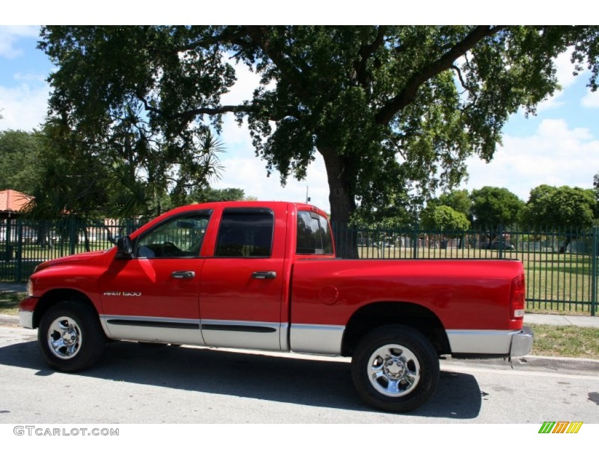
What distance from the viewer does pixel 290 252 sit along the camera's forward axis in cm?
549

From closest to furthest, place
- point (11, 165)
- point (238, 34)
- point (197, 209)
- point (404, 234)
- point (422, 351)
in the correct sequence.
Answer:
point (422, 351), point (197, 209), point (404, 234), point (238, 34), point (11, 165)

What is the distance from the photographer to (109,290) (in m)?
5.89

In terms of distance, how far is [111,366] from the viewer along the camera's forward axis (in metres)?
6.44

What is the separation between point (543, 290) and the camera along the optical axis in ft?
48.2

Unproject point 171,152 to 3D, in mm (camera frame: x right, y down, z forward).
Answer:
(-4516, -2552, 18016)

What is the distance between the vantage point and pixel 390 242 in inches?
485

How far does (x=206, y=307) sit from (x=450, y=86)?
15.7 meters

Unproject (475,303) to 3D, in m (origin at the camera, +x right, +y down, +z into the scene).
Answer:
(1.65, 0.74, 4.77)

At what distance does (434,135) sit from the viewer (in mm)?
19531

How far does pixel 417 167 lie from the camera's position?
20453 mm

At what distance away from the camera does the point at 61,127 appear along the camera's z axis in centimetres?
1600

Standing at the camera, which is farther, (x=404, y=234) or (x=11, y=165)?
(x=11, y=165)

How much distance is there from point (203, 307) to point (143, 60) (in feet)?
39.6

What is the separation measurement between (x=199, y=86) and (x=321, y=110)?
245 inches

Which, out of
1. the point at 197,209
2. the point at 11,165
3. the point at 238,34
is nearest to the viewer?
the point at 197,209

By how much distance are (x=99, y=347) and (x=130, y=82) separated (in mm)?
11349

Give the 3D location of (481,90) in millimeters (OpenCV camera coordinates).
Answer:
(6605, -4866, 18484)

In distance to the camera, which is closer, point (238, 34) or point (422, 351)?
point (422, 351)

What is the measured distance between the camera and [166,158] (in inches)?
706

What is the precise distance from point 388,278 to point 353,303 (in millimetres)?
421

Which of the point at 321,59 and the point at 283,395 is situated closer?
the point at 283,395

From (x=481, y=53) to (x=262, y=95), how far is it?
24.7 feet
